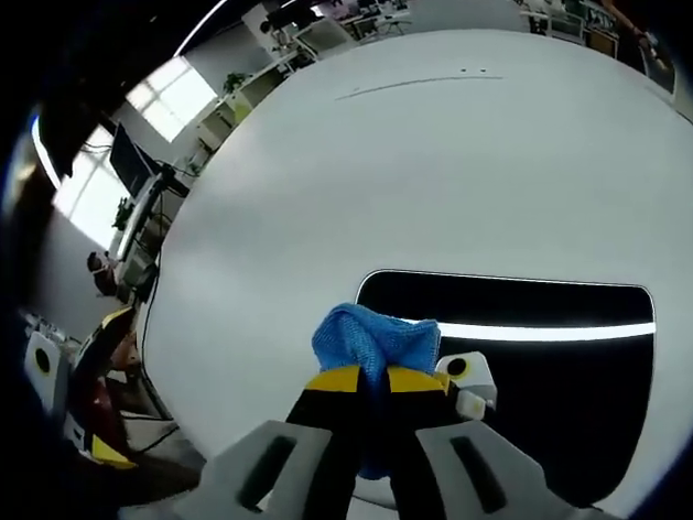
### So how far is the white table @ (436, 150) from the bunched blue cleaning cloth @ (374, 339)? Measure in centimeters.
approximately 18.9 cm

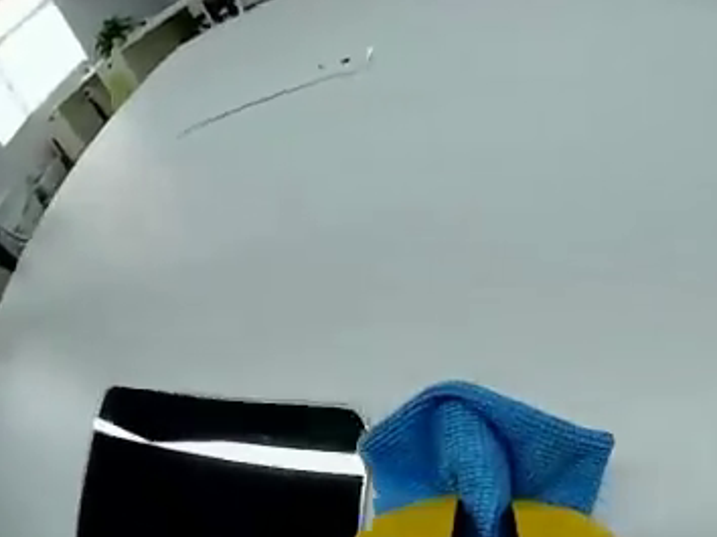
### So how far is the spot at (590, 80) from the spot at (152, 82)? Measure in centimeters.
approximately 98.9 cm

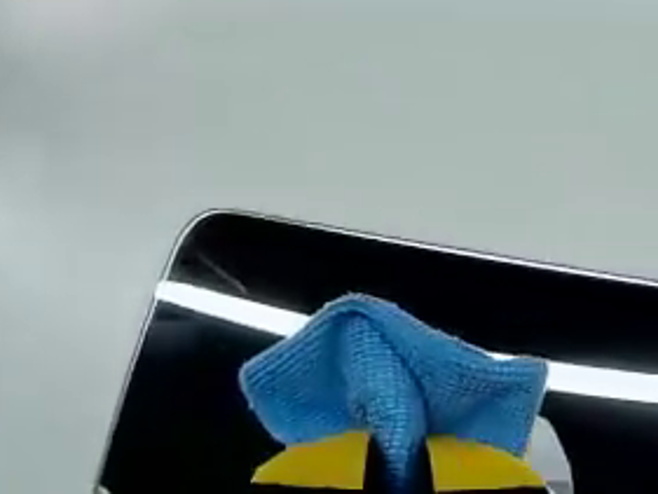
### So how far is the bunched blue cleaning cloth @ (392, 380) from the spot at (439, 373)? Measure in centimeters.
approximately 1.0 cm

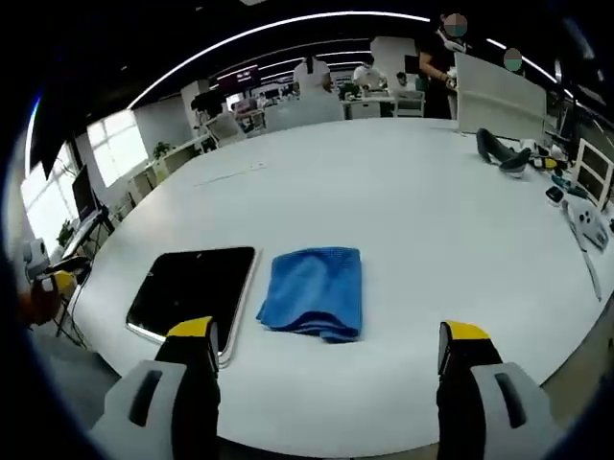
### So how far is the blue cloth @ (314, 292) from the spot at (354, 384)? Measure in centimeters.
approximately 9.0 cm

